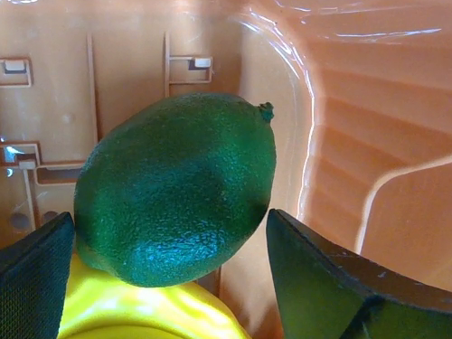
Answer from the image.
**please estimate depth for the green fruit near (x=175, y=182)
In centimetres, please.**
12.0 cm

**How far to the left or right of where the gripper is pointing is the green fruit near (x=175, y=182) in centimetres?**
0.1 cm to the right

